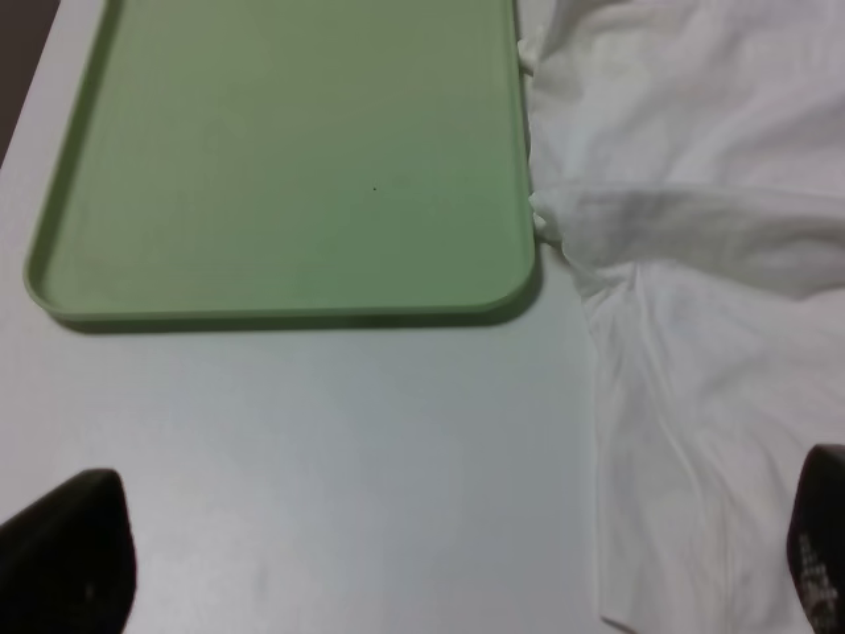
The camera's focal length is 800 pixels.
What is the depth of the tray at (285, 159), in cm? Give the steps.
Real span ≈ 25.8 cm
Edges: (58, 163), (524, 158)
Span in the image = √((524 - 58)² + (163 - 158)²) = 466 px
Depth = focal length · real span / span in the image = 800 · 25.8 / 466 = 44.3 cm
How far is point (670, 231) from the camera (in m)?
0.399
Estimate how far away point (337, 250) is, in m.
0.419
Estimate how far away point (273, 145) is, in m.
0.456
